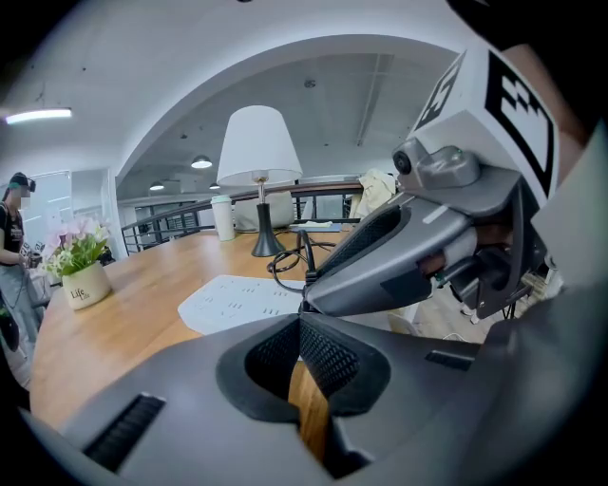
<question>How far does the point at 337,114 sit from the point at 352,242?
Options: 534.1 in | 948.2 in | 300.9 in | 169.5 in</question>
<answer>169.5 in</answer>
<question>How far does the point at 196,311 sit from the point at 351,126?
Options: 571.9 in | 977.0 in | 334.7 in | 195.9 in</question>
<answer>195.9 in</answer>
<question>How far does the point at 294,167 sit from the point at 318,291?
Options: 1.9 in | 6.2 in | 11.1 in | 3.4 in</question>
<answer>11.1 in</answer>
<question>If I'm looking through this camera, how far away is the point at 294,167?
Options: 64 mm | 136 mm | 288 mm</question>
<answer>288 mm</answer>
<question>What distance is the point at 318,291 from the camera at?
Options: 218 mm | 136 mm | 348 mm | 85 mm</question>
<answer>85 mm</answer>
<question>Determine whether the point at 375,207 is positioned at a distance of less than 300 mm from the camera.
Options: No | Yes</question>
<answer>No</answer>
